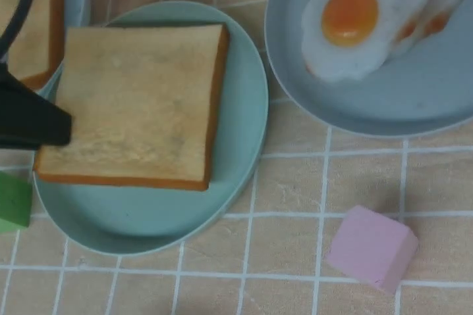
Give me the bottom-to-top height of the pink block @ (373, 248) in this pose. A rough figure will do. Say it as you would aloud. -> thirty-four millimetres
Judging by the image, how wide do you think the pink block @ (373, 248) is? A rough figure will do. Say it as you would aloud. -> forty-three millimetres
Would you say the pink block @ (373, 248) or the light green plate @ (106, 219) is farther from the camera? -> the light green plate
